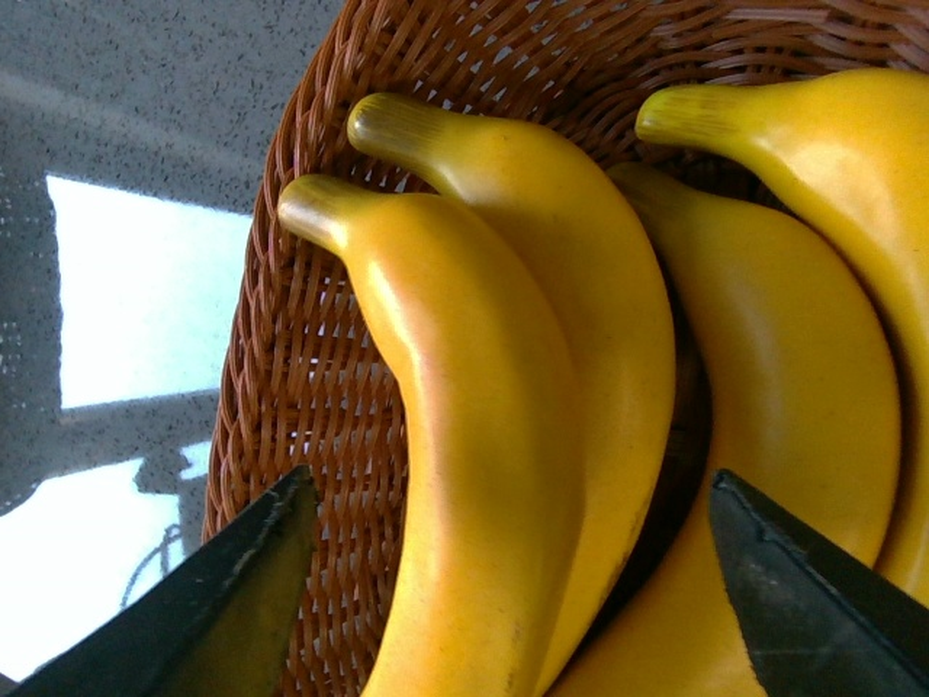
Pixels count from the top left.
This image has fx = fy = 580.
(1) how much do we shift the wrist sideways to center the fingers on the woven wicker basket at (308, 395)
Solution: 57 mm left, approximately.
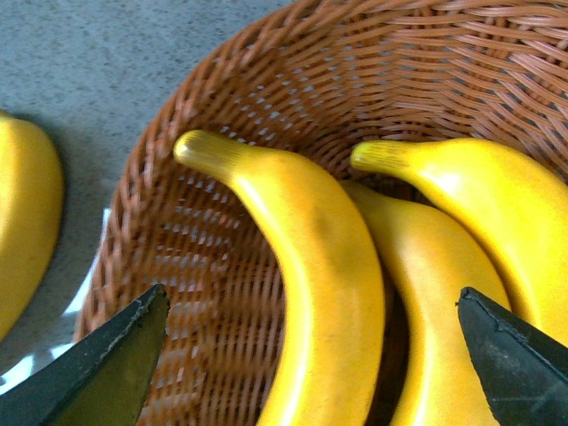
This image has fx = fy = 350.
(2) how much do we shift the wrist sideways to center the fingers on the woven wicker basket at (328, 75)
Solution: 12 mm right, approximately.
